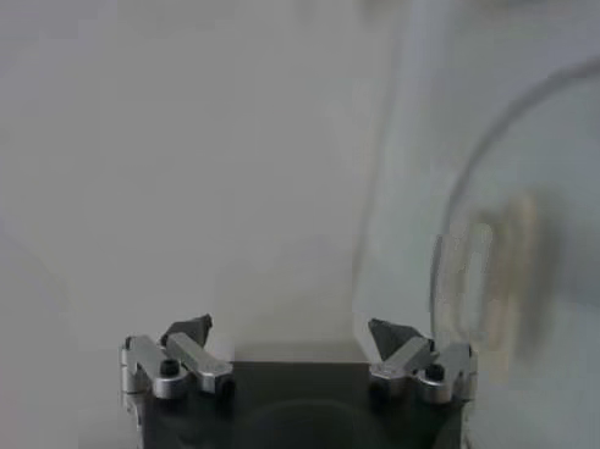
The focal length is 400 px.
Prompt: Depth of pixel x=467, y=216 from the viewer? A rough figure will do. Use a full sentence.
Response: Judging by eye, pixel x=467, y=216 is 37 centimeters from the camera.

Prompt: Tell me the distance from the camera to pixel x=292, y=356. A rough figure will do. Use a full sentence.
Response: The estimated depth of pixel x=292, y=356 from the camera is 71 centimeters.

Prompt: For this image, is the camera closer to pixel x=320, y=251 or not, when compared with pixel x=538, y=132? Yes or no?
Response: No.

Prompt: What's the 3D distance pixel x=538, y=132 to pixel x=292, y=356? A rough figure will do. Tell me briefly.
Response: Straight-line distance, pixel x=538, y=132 to pixel x=292, y=356: 54 centimeters.

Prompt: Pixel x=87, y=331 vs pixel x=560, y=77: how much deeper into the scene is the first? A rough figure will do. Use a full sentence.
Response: The additional distance from the camera to pixel x=87, y=331, beyond pixel x=560, y=77, is 37 centimeters.

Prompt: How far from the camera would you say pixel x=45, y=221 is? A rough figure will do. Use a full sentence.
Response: The estimated depth of pixel x=45, y=221 from the camera is 62 centimeters.

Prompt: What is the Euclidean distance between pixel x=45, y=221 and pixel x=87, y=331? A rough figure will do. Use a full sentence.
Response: Pixel x=45, y=221 and pixel x=87, y=331 sit about 19 centimeters from each other.

